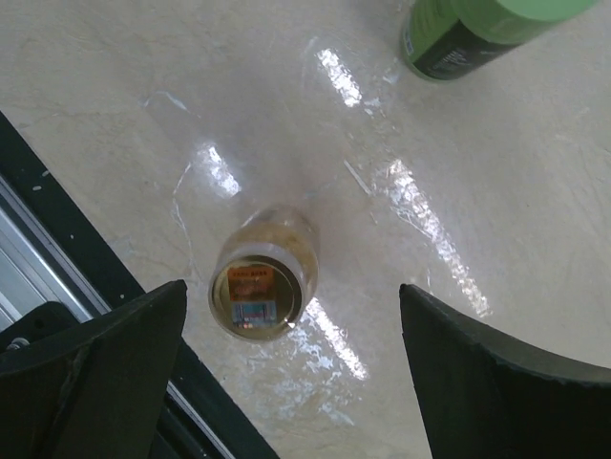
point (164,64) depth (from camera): 22.2 centimetres
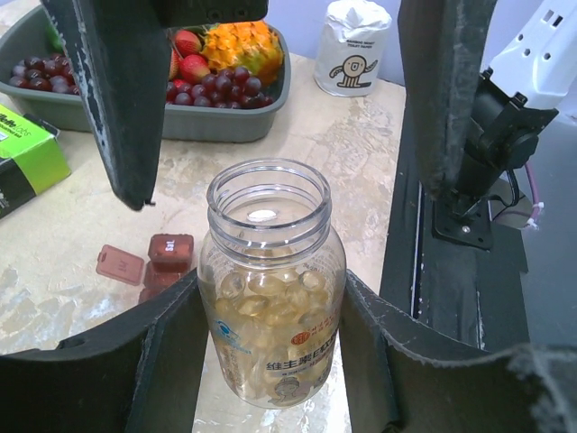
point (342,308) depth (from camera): 12.5 centimetres
